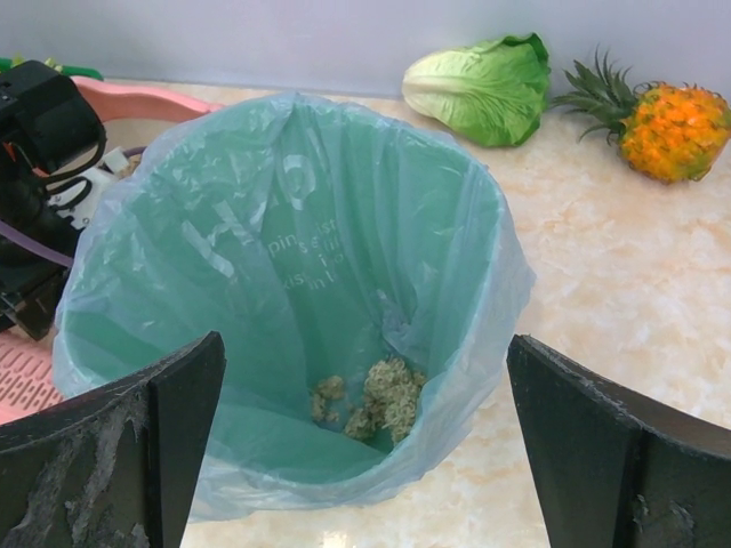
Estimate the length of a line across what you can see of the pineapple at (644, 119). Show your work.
Real size: about 18.1 cm
Edges: (572, 91), (721, 150)
Apparent size = sqrt((721 - 572)^2 + (150 - 91)^2) = 160 px
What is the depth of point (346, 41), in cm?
63.5
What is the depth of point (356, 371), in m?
0.468
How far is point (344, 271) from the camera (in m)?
0.407
